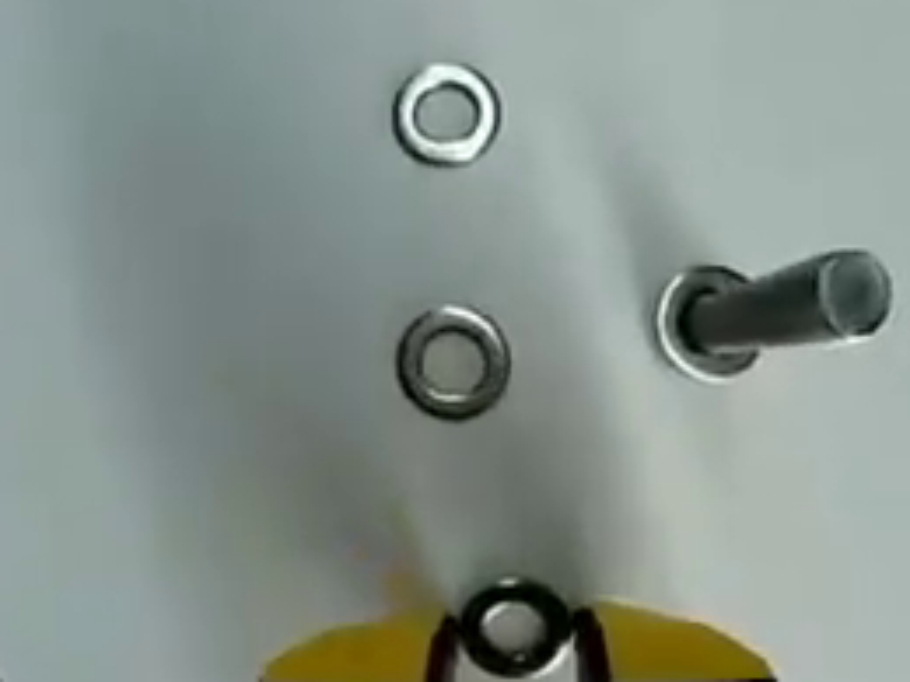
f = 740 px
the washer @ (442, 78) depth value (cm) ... 13.1
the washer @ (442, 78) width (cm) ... 1.9
